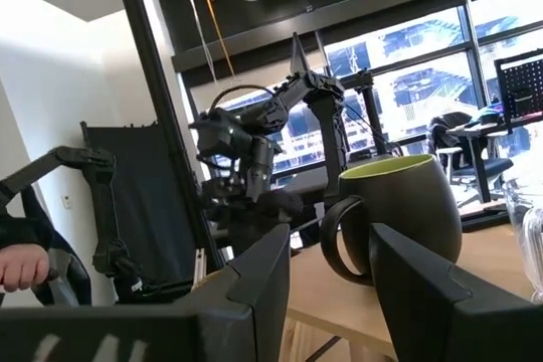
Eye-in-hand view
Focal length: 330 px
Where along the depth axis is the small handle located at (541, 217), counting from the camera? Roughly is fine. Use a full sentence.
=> From the lens, the small handle located at (541, 217) is about 17 cm away.
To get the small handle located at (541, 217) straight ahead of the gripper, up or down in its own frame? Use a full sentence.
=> In the gripper's own frame, pointing straight at the small handle located at (541, 217) requires the gripper to move down.
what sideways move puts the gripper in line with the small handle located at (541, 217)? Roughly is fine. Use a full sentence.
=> With respect to the gripper tips, the lateral displacement of the small handle located at (541, 217) is 12 cm to the right.
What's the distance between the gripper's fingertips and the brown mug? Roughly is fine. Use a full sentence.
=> From the end effector fingertips to the brown mug it is 15 cm.
